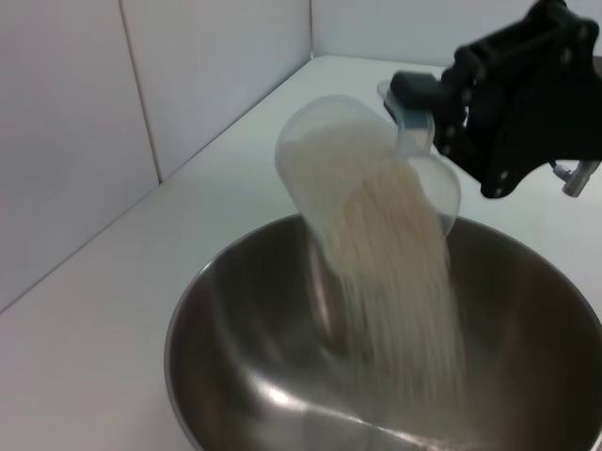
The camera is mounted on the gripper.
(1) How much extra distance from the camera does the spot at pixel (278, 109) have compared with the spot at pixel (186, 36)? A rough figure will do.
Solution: About 13 centimeters.
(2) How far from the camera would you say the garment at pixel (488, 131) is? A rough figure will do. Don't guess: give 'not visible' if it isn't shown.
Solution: not visible
